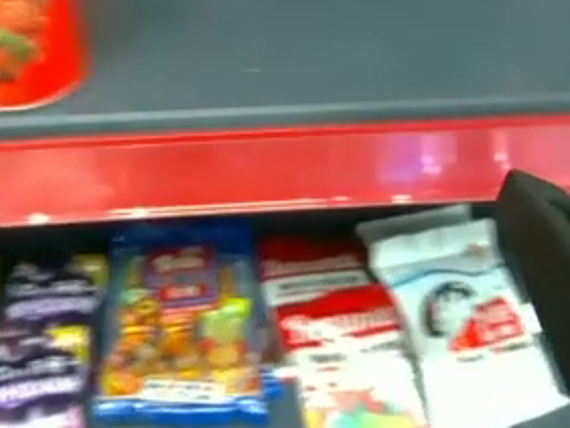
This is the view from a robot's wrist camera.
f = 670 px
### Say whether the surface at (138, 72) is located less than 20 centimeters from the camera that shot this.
no

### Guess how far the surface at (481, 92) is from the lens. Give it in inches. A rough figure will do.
13

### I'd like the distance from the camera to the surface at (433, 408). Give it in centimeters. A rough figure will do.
67

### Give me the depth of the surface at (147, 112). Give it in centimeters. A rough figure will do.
31

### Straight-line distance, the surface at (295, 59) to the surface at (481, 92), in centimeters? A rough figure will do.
9

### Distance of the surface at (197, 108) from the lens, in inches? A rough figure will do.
12

